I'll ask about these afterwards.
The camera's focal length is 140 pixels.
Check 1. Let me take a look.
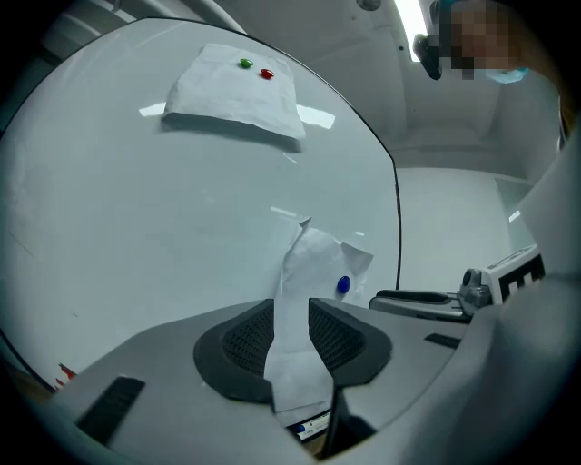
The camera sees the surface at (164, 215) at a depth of 4.0 inches.
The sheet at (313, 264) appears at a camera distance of 7.2 inches.
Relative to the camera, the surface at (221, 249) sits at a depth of 5.0 inches.
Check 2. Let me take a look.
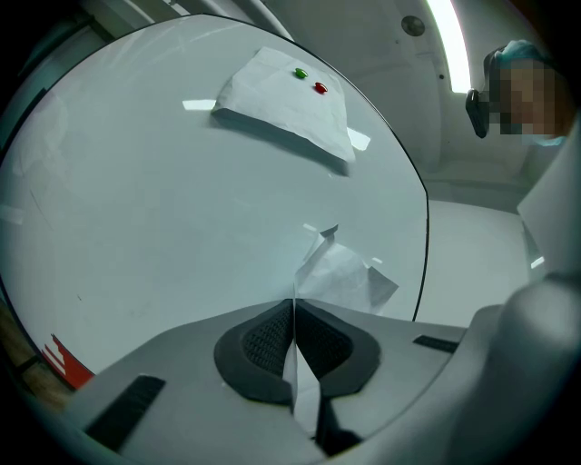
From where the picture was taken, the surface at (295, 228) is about 5.6 inches away.
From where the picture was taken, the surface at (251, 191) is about 4.9 inches away.
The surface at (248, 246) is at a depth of 4.7 inches.
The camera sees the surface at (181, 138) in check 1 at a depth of 4.4 inches.
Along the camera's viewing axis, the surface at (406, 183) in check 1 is 48.9 inches out.
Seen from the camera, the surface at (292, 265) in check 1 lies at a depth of 6.5 inches.
